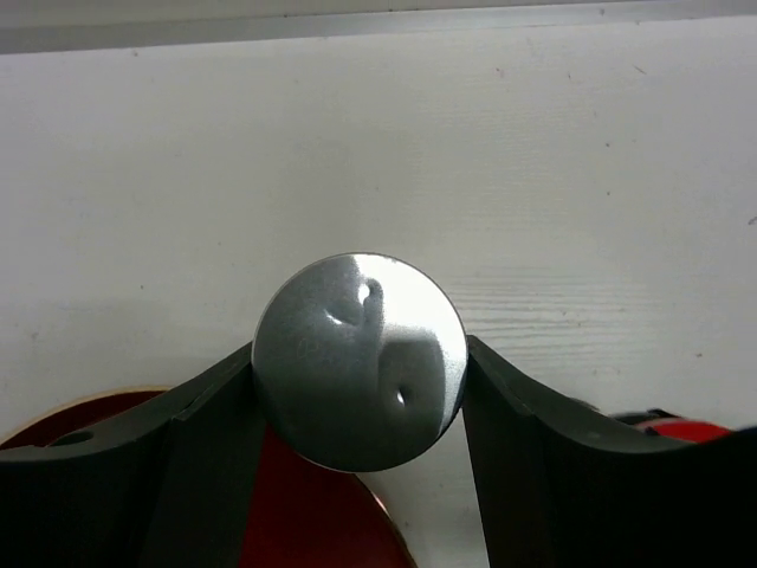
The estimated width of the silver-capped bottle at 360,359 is 5.6cm.
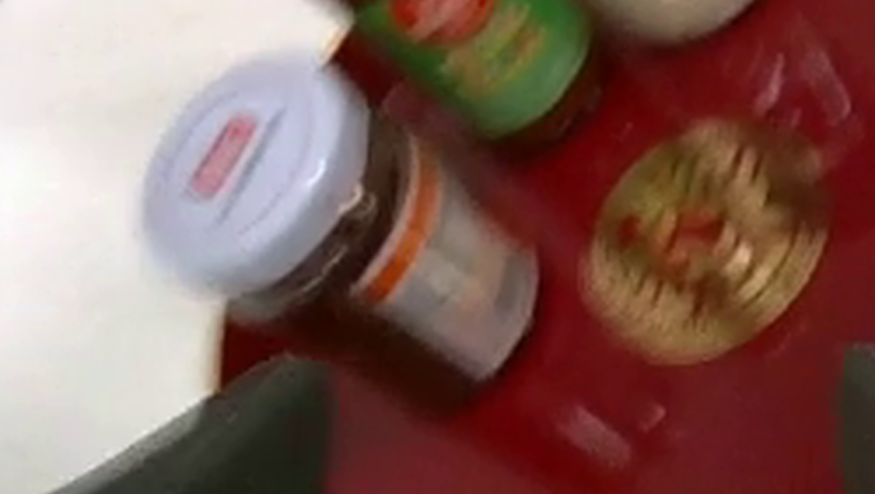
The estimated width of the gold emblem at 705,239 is 7.4cm.
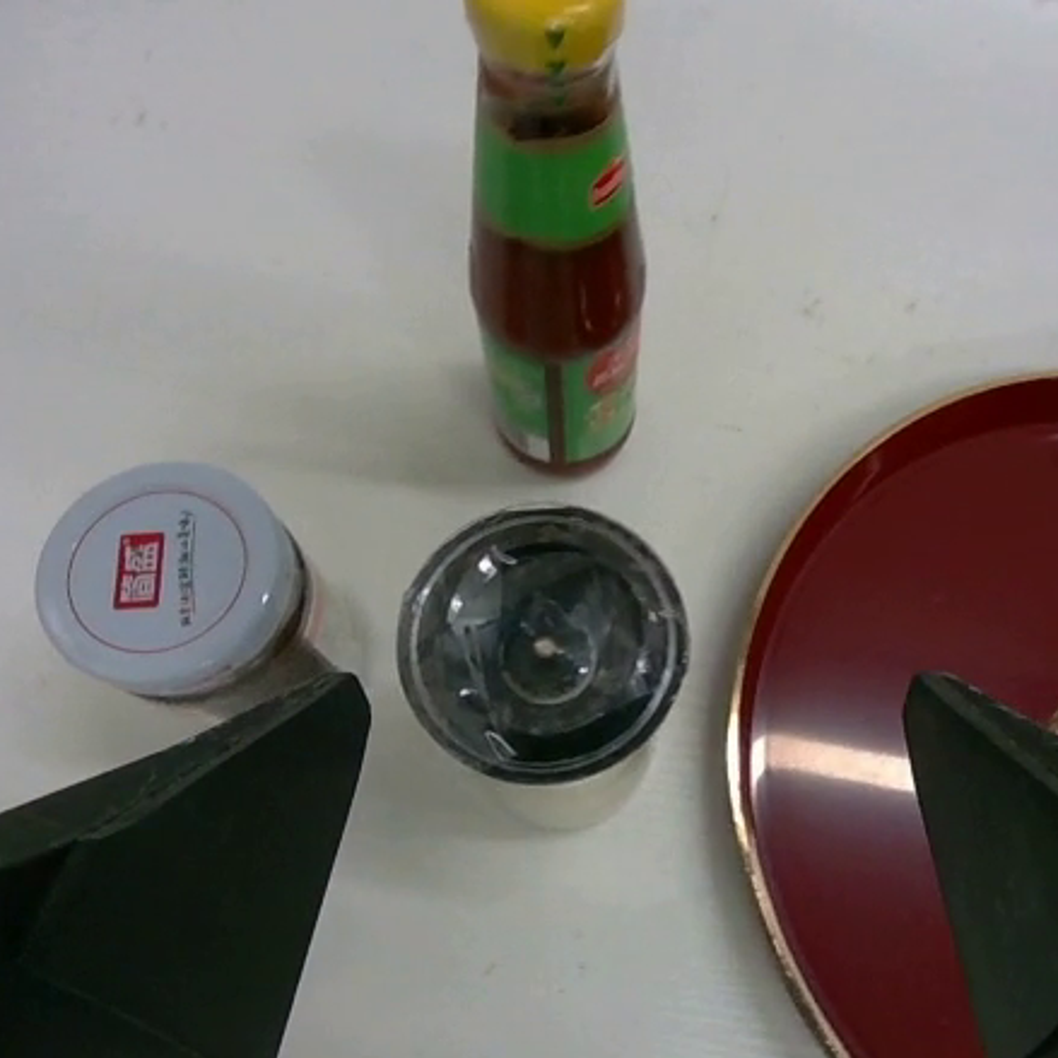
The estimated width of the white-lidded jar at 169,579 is 6.1cm.
